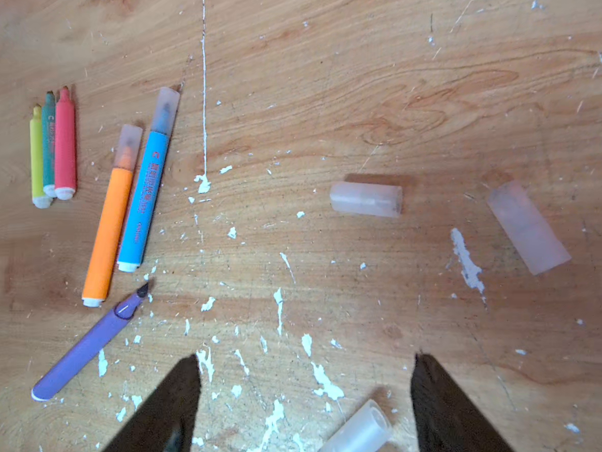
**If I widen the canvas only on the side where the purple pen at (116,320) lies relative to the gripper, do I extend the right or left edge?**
left

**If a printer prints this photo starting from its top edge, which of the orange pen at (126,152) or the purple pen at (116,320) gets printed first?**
the orange pen

